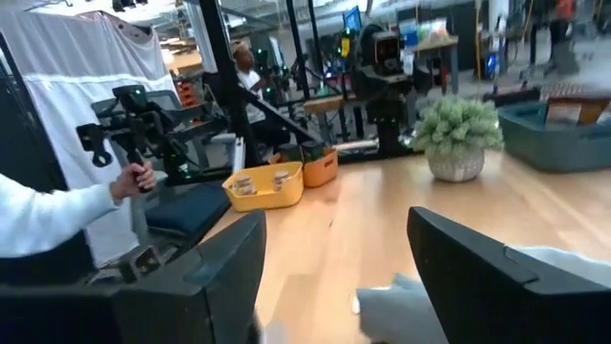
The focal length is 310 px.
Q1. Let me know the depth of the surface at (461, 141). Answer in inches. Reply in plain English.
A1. The surface at (461, 141) is at a depth of 20.0 in.

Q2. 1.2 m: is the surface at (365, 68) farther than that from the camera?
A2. Nope

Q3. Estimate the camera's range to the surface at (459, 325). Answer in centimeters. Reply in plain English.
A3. Along the camera's viewing axis, the surface at (459, 325) is 7.6 cm out.

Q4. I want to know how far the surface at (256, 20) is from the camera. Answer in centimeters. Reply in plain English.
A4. The surface at (256, 20) lies at roughly 326.9 cm from the camera.

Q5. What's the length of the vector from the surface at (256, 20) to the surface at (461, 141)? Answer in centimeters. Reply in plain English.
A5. The real-world distance between the surface at (256, 20) and the surface at (461, 141) is approximately 326.0 cm.

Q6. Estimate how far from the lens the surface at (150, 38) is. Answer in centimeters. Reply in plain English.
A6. Along the camera's viewing axis, the surface at (150, 38) is 228.9 cm out.

